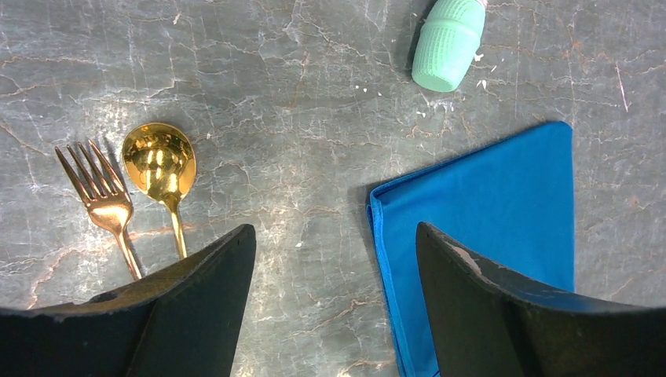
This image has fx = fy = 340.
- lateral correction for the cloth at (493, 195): right
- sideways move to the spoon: 100 millimeters left
